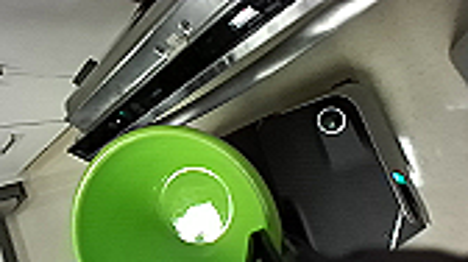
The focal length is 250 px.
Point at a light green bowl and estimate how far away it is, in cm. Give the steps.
Location: (143, 204)
Edges: (76, 193), (268, 193)
Apparent size = 268 - 76 = 192 px
Physical size ≈ 14.1 cm
Depth = focal length · physical size / apparent size = 250 · 14.1 / 192 = 18.4 cm
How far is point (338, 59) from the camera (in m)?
0.74
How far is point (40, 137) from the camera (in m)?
1.57
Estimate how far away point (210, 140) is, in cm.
18.3
